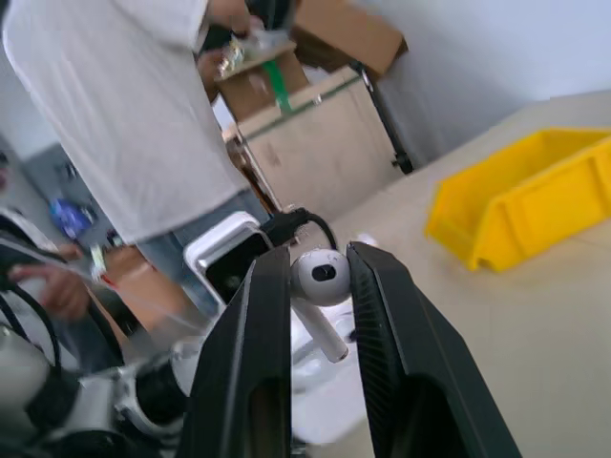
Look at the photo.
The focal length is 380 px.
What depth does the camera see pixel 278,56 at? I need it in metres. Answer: roughly 0.992 metres
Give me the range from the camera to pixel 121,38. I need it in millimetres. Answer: roughly 822 millimetres
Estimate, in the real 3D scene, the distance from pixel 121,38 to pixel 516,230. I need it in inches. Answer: roughly 34.1 inches
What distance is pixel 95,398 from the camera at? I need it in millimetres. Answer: roughly 311 millimetres
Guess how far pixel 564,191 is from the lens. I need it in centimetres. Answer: roughly 36.0 centimetres
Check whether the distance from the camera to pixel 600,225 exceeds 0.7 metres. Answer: no
